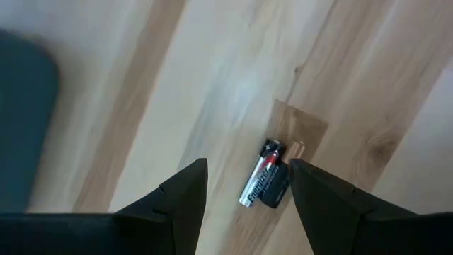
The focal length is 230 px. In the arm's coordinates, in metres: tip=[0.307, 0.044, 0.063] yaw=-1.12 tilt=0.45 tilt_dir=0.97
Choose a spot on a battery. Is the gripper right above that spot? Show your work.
Battery: at (272, 149)
Where the gripper would land: (260, 160)
Offset right in the picture: about 0.008 m
Offset up in the picture: about 0.007 m
Picture right, in the arm's axes = (cos(yaw), sin(yaw)) = (cos(-1.12), sin(-1.12)) = (0.436, -0.900)
Picture up, in the arm's axes = (-sin(yaw), cos(yaw)) = (0.900, 0.436)
Move = offset right * picture right + offset up * picture up = 0.008 * (0.436, -0.900) + 0.007 * (0.900, 0.436) = (0.010, -0.004) m
Goal = tip + move = (0.307, 0.044) + (0.010, -0.004) = (0.317, 0.040) m
Length of the move = sqrt(0.010^2 + (-0.004)^2) = 0.011 m
Lined up (within 0.02 m)? 0.011 < 0.02, so yes
